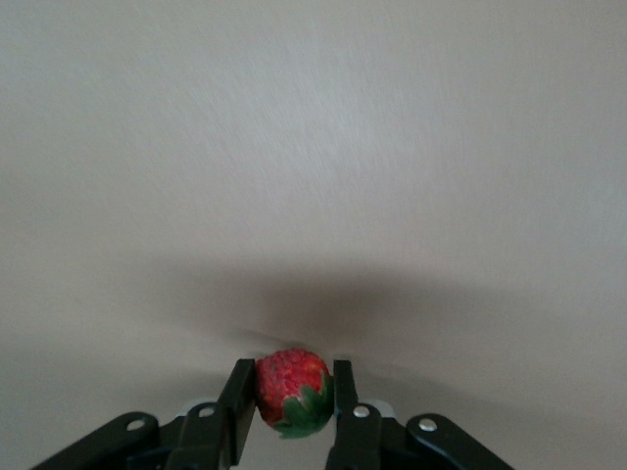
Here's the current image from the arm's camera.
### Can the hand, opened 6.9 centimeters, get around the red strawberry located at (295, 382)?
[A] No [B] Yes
B

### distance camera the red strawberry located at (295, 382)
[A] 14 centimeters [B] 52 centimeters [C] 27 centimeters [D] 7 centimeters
A

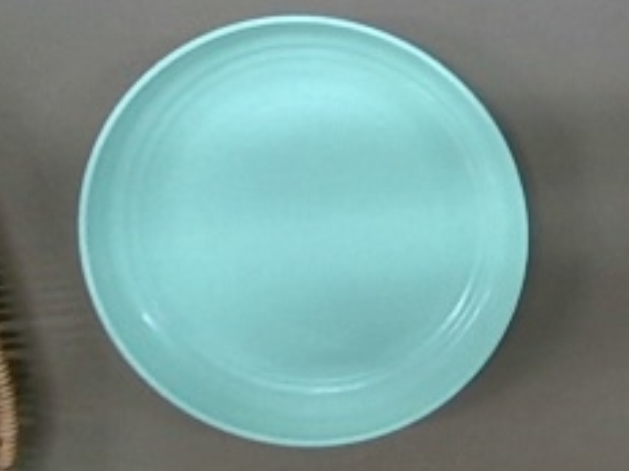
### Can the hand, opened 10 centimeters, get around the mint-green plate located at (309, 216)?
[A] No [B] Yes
A

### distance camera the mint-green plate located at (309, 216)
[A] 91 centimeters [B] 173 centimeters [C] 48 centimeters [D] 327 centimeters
C

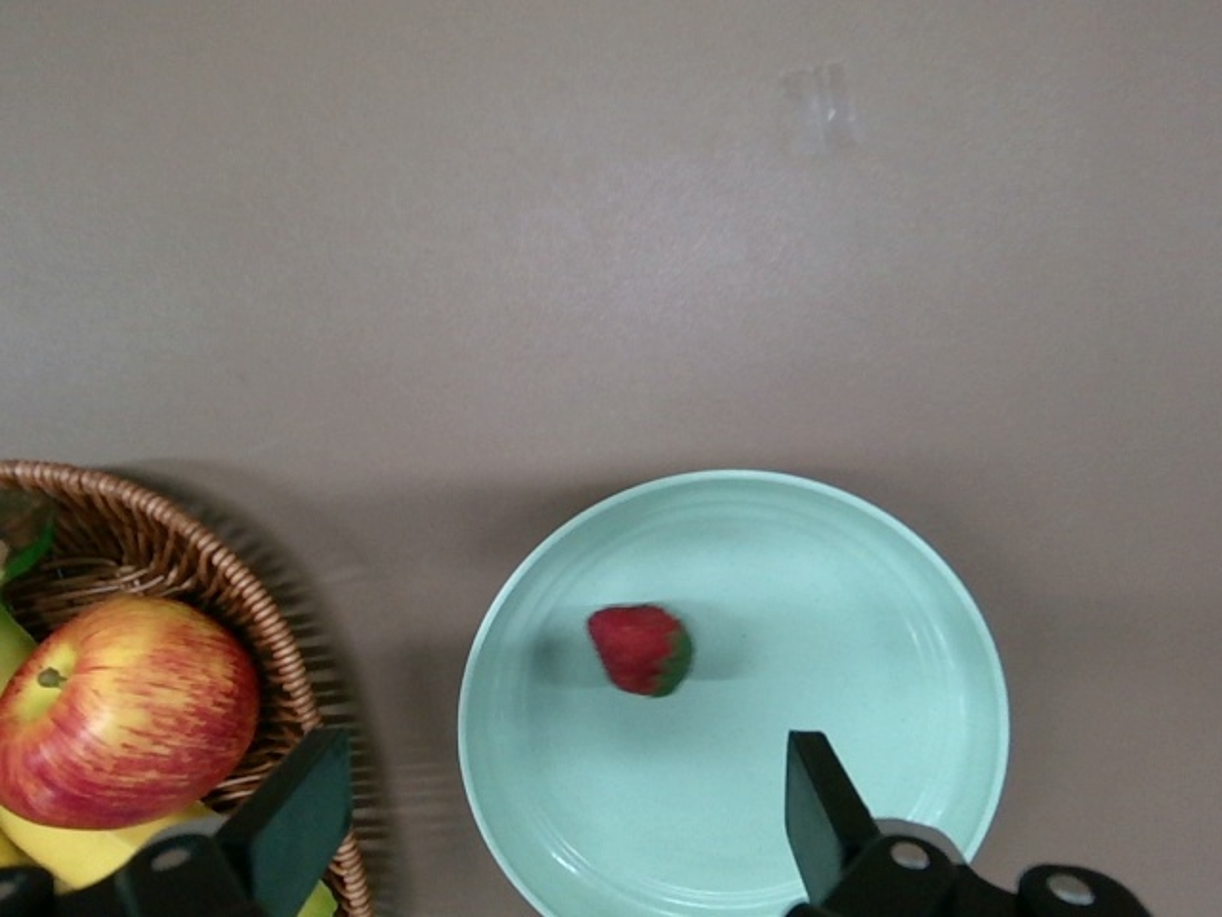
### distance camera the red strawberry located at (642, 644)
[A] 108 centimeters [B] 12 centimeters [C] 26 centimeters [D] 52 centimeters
C

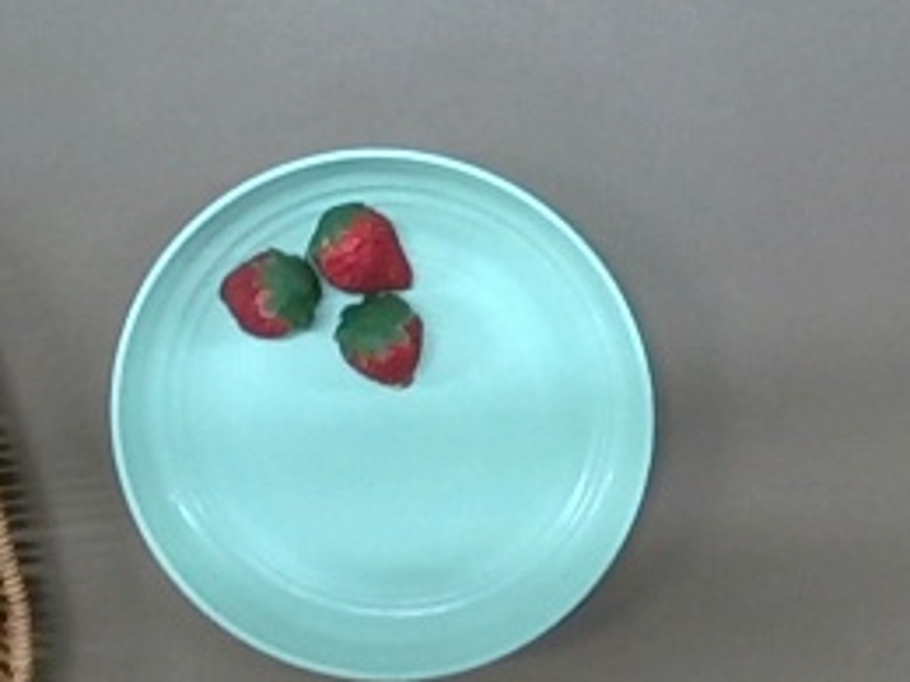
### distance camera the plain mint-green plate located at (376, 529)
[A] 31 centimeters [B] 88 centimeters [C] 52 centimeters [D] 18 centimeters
C

